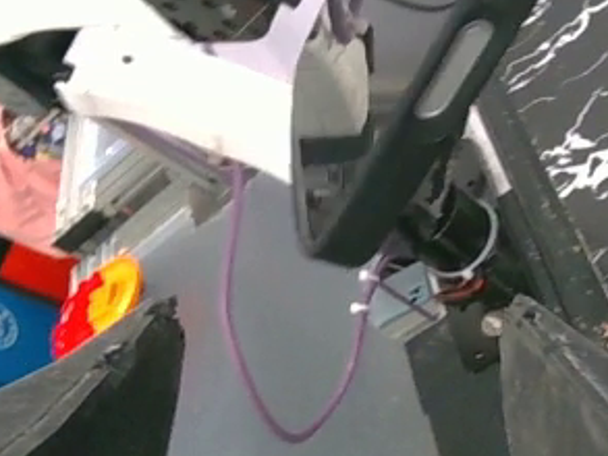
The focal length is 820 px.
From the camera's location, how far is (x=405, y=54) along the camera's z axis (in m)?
0.142

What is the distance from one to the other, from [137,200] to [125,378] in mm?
956

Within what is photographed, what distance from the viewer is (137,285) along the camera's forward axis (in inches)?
34.12

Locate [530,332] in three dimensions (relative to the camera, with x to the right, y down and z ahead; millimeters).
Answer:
(35, 16, 123)

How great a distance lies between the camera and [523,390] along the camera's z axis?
12.7 cm

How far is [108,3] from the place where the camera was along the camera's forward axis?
16.67 inches

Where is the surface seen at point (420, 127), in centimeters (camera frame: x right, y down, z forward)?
(2.0, -1.7, 13.8)

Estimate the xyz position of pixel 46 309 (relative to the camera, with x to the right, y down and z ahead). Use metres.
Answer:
(-0.746, 0.237, 2.414)

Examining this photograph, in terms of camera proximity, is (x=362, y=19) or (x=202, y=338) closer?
(x=362, y=19)

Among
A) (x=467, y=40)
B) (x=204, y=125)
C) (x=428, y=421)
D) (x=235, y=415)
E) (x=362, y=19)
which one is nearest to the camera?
(x=467, y=40)

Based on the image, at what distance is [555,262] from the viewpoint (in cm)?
56.0

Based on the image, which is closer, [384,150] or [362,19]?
[384,150]

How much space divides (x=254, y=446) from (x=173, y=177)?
432 millimetres

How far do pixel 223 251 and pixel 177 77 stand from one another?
36.6 centimetres

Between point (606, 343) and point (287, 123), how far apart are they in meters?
0.247

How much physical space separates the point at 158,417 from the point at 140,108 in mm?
400

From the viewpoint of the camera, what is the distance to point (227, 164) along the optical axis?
89.6cm

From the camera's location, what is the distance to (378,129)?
0.478 ft

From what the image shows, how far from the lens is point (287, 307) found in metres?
0.742

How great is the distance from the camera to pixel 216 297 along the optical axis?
2.717 ft

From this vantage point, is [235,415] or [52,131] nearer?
[235,415]

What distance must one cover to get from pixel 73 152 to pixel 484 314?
2.607ft

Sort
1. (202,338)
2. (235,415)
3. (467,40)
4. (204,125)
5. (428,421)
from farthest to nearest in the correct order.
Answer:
1. (202,338)
2. (235,415)
3. (428,421)
4. (204,125)
5. (467,40)
